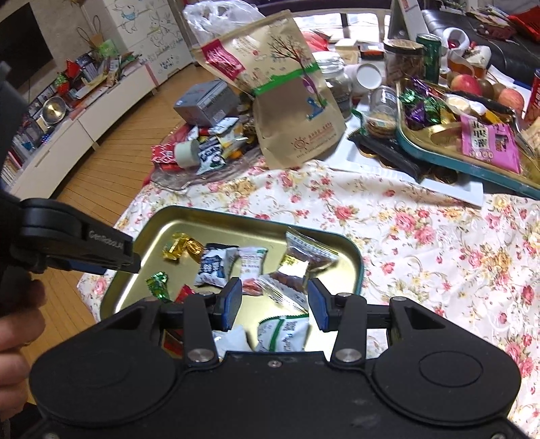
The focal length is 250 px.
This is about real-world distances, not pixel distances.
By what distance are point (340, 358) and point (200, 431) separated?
0.04 m

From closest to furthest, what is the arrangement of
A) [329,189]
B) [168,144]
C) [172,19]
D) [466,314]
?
1. [466,314]
2. [329,189]
3. [168,144]
4. [172,19]

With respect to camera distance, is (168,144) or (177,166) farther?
(168,144)

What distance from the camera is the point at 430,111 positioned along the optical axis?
0.28 m

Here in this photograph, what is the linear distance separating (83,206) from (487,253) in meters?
1.58

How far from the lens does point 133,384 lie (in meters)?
0.04

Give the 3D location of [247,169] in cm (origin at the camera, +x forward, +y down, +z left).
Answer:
(39.6, -8.4, 4.5)

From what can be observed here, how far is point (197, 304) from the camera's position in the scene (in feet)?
0.28

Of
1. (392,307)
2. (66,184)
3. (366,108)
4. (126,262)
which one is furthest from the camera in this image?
(66,184)

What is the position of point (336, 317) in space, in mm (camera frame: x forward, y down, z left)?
(90, 37, -23)

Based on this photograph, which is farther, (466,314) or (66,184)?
(66,184)

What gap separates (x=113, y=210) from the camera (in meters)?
0.97

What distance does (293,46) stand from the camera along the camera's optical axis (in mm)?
333

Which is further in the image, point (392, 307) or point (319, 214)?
point (319, 214)

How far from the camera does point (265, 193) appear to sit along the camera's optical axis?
36.5 cm

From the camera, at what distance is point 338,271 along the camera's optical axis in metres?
0.28

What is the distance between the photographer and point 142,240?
0.34 meters

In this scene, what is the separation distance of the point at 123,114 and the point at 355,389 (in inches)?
88.25

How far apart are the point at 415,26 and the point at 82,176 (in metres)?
1.88

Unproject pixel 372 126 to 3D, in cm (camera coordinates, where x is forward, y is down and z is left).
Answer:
(34.1, -14.3, -14.4)

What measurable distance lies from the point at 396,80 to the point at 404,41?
0.09 meters

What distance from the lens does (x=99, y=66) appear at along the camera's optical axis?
144.3cm

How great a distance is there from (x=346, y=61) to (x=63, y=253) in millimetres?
590
